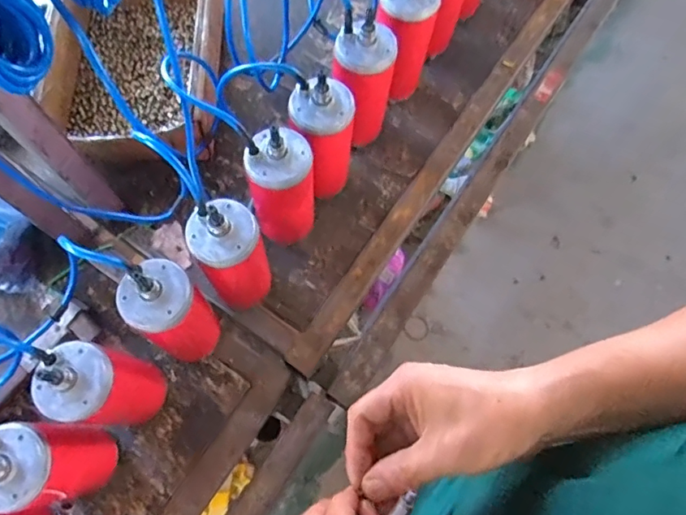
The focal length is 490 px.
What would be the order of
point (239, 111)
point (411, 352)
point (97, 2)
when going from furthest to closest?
point (411, 352)
point (239, 111)
point (97, 2)

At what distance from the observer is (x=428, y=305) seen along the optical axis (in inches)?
58.35

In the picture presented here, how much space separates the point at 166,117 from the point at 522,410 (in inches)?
24.51

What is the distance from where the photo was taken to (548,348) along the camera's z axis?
146.4 centimetres

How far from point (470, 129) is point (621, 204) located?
1.111 meters

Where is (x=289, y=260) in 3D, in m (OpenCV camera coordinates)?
(-0.074, 0.004, 0.662)

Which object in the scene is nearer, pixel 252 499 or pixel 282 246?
pixel 252 499

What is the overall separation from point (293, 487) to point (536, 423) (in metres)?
1.092

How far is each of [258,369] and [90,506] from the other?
0.828 feet

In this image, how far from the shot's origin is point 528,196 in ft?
5.233

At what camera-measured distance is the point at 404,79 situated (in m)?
0.800

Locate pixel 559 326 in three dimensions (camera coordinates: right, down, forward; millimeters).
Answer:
(629, 201, 1489)

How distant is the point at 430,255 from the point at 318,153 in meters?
0.208

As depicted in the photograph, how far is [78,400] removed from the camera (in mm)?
431

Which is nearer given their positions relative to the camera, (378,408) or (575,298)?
(378,408)

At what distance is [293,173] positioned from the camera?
20.32 inches

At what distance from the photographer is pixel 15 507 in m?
0.397

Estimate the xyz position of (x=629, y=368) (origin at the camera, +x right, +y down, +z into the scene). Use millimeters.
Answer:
(188, 73, 341)

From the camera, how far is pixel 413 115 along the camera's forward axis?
0.749m

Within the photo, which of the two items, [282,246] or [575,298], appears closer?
[282,246]

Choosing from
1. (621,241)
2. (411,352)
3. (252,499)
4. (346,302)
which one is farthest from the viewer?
(621,241)

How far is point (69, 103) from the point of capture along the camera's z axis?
2.309 feet

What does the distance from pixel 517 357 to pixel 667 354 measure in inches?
45.70
